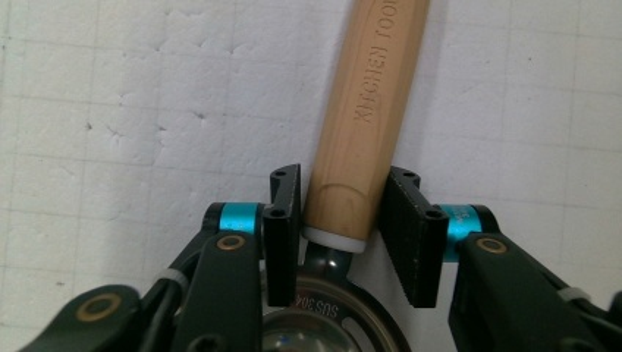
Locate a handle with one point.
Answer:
[363, 110]
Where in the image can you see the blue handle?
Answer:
not in the image
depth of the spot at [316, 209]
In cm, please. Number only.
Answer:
8
